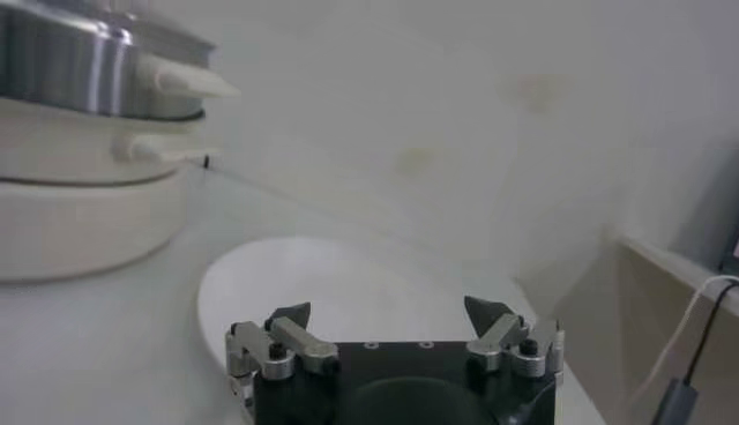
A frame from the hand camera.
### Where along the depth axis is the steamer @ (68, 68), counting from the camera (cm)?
I'd estimate 25.1 centimeters.

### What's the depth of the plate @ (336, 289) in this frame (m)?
The camera is 0.453 meters from the plate @ (336, 289).

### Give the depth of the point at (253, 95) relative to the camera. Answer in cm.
Looks like 67.3 centimeters.

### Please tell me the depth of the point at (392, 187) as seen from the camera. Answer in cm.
69.2 centimeters.

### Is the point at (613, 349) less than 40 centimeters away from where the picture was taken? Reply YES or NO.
NO

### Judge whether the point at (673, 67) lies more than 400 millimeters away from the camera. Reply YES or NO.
YES

